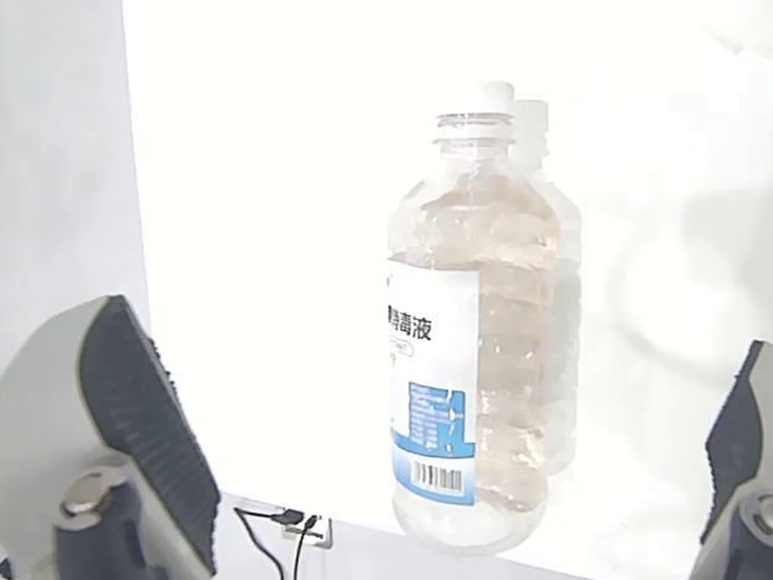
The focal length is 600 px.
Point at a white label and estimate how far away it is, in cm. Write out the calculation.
Pixel: (432, 310)
Edge pixels: (433, 270), (433, 499)
Span in the image = 499 - 270 = 229 px
Actual span ≈ 8.7 cm
Depth = focal length * actual span / span in the image = 600 * 8.7 / 229 = 22.8 cm
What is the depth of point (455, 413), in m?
0.22
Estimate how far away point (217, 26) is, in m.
0.29
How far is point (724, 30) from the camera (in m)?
0.22
